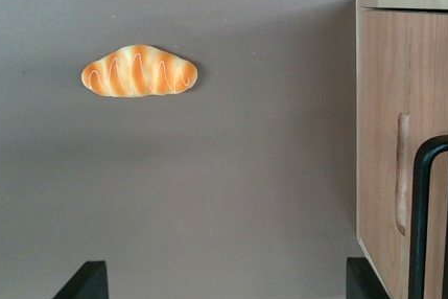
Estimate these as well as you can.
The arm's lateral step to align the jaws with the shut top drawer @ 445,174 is 0.160 m right.
